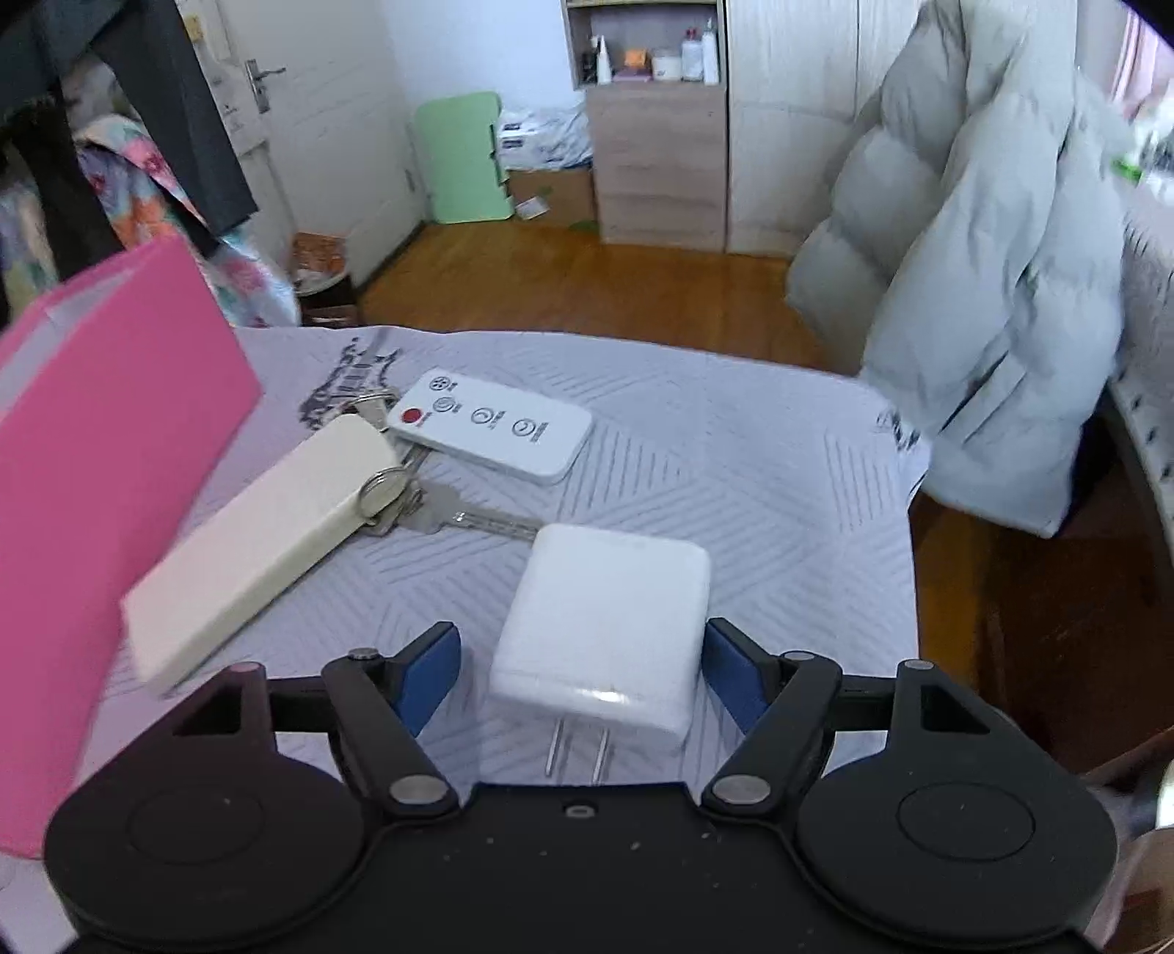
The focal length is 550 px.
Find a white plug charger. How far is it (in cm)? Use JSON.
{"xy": [609, 608], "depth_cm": 14.4}
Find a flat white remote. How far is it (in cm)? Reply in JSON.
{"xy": [491, 425], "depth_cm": 22.0}
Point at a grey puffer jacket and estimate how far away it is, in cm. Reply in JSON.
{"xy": [975, 293], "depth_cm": 38.4}
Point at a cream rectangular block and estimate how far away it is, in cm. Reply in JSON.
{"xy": [265, 542], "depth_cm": 17.9}
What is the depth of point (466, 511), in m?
0.20
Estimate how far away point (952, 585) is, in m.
0.86
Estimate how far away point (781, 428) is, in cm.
21.1
